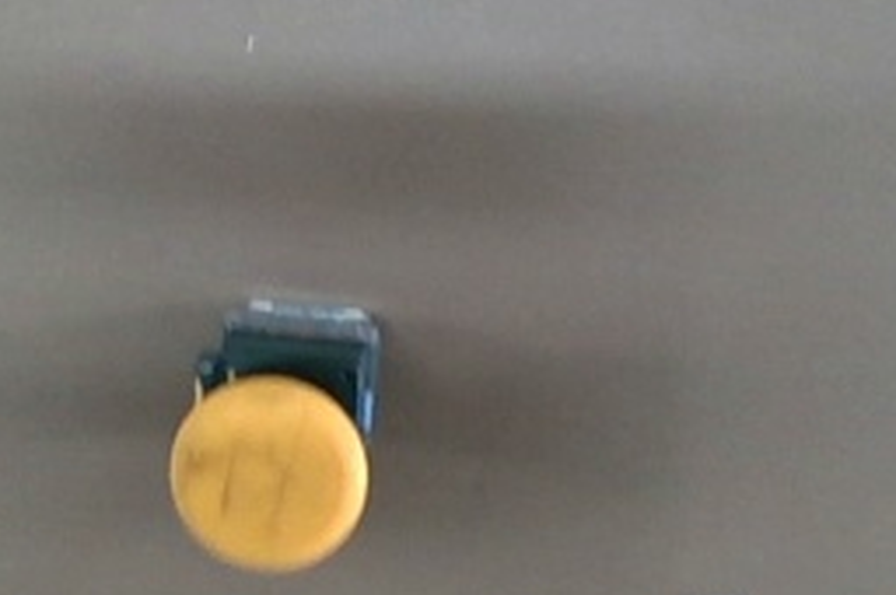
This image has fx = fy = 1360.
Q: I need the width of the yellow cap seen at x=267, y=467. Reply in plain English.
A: Around 3.8 centimeters, I'd say.
